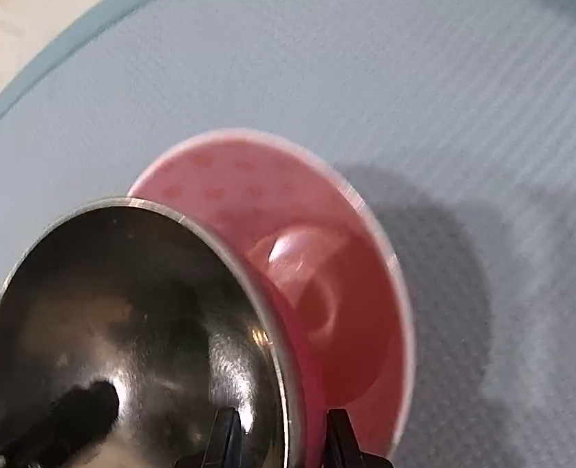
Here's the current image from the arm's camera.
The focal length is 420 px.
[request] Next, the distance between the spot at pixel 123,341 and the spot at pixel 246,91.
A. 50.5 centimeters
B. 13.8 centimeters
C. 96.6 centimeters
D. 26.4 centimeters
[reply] B.
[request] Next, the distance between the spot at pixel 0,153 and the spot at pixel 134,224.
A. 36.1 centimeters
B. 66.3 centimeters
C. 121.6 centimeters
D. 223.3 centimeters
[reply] A.
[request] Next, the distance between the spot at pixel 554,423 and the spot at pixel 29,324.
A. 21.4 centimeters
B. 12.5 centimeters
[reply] A.
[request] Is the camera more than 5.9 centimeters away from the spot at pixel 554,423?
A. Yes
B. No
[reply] A.
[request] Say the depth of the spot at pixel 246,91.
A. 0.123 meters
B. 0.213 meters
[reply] B.
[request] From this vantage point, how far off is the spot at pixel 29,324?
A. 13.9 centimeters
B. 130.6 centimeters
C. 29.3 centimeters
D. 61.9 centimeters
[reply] A.
